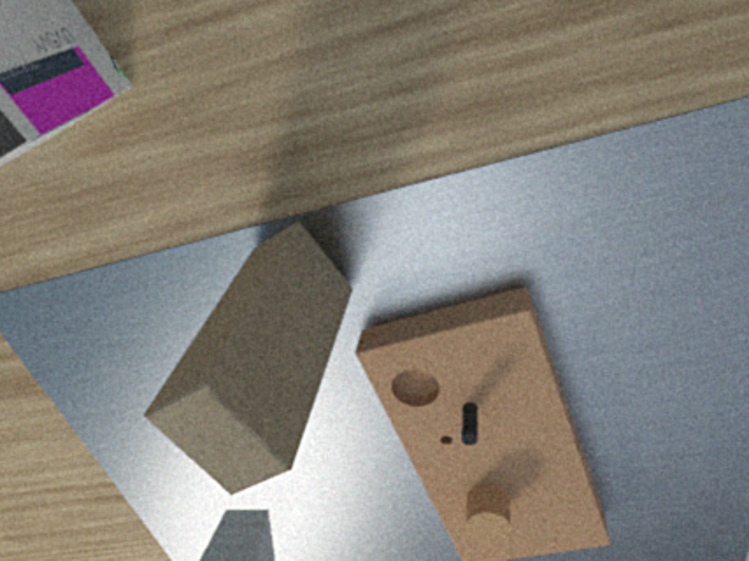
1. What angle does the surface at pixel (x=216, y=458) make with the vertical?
90°
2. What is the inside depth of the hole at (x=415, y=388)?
0.007 meters
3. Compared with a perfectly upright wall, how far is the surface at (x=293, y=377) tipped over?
0°
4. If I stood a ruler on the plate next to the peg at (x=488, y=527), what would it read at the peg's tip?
0.017 meters
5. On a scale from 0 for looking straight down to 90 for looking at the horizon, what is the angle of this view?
32°
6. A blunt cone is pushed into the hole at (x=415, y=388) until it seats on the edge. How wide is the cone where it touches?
0.021 meters
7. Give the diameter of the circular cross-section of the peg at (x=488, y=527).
0.020 meters
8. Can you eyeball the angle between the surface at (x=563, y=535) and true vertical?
90°
